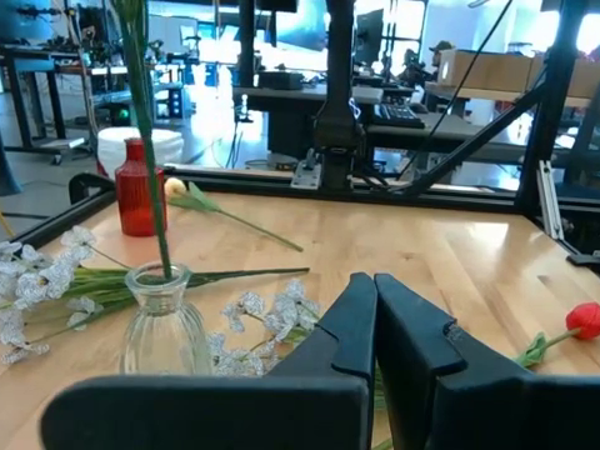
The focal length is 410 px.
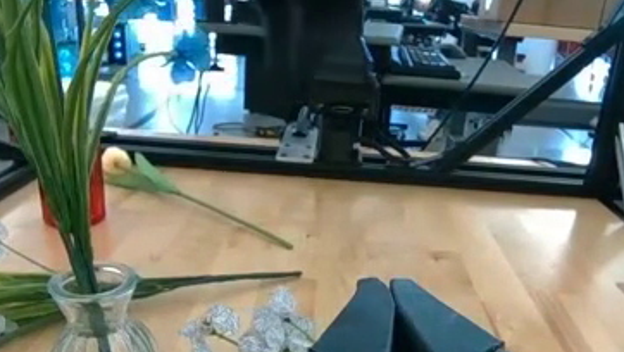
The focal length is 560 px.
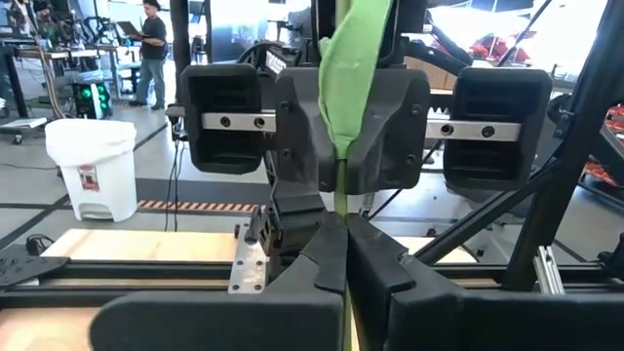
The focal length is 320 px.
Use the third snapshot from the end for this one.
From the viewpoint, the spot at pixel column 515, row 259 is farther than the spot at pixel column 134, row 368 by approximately 0.30 metres.
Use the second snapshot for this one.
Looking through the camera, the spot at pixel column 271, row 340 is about 0.31 metres away.
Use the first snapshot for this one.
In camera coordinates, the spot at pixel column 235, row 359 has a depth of 0.31 metres.
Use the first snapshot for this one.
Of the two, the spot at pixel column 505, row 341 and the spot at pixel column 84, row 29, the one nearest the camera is the spot at pixel column 505, row 341.
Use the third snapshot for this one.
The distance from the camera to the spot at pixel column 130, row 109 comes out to 4.38 metres.
